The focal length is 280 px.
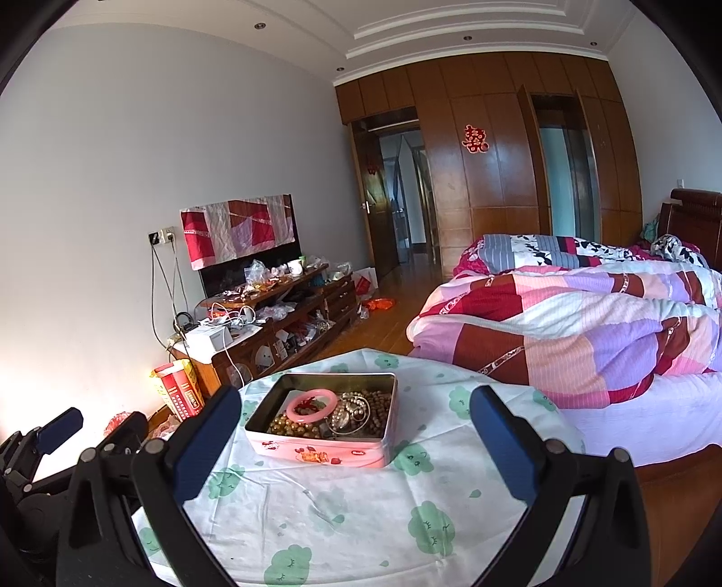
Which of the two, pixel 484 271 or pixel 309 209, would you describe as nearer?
pixel 484 271

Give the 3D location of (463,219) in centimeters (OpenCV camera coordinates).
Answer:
(122.3, -98.3, 278.1)

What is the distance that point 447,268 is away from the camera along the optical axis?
3.114 m

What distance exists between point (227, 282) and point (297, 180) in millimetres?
1241

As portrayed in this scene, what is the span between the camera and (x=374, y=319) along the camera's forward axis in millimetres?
2322

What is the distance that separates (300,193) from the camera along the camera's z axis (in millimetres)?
2331

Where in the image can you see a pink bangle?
(312,403)

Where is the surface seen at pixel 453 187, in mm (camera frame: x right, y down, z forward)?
(1106, -1324, 2697)

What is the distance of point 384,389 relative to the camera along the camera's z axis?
1.418 ft

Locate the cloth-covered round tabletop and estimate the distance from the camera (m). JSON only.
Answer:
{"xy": [361, 519], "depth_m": 0.231}

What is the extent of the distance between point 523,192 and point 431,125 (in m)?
1.238

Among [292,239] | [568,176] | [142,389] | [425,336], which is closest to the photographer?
[425,336]

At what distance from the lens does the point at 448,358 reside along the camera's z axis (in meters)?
0.613

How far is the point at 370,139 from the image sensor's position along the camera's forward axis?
3.302 meters

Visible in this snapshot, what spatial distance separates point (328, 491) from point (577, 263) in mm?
1327

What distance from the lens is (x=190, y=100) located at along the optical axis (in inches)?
49.47

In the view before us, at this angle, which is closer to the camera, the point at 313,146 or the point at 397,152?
the point at 313,146

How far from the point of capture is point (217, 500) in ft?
0.851

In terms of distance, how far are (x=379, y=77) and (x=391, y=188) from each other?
1.854 m
